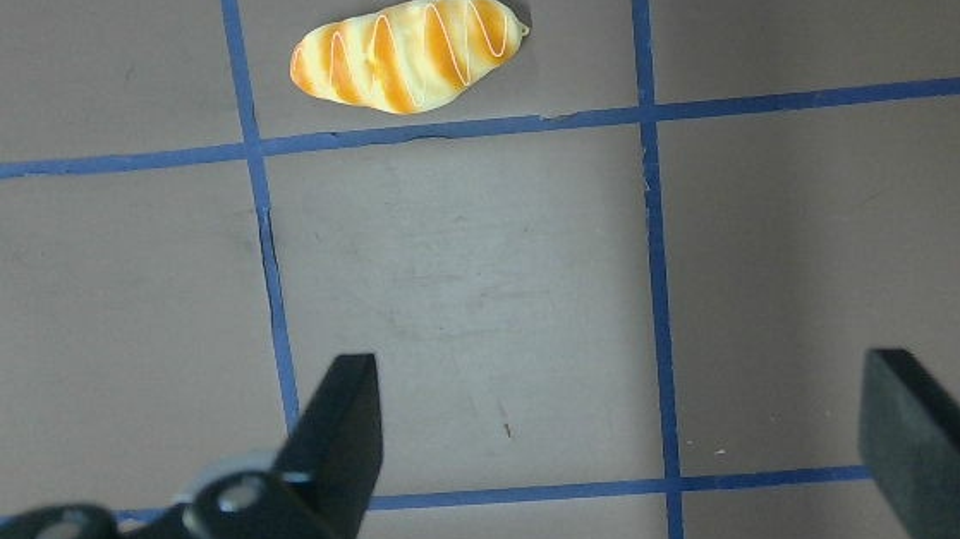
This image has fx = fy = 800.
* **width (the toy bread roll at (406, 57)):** 6.0 centimetres
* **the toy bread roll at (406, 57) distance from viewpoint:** 44.1 centimetres
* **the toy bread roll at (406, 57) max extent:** 13.6 centimetres
